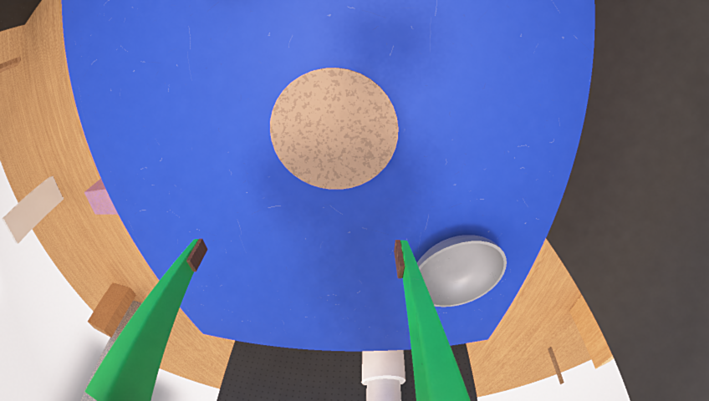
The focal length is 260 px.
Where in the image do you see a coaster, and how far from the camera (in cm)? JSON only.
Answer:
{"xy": [334, 128], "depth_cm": 18.5}

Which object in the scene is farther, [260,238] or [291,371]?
[291,371]

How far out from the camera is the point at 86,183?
3.543 ft

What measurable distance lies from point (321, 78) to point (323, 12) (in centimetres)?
4.8

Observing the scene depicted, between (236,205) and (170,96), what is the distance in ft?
0.392

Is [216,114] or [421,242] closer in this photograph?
[216,114]

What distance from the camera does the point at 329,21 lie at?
14.6 cm

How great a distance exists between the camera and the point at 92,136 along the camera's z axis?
188 millimetres

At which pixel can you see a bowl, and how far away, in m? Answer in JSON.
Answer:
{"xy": [461, 269], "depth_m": 0.263}

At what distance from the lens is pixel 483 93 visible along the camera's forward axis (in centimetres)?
16.8

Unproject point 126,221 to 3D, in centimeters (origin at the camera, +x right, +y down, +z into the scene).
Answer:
(-30.5, 2.9, 25.5)

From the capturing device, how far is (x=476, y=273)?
10.23 inches

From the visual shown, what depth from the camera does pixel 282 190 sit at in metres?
0.220

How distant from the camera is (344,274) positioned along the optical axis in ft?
0.908

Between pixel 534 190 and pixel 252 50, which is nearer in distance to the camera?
pixel 252 50

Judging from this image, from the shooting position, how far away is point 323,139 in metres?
0.190

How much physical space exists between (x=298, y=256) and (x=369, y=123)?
0.157 meters

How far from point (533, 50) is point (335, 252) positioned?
0.840 ft

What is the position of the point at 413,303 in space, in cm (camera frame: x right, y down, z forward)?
(2.0, 3.4, 8.1)
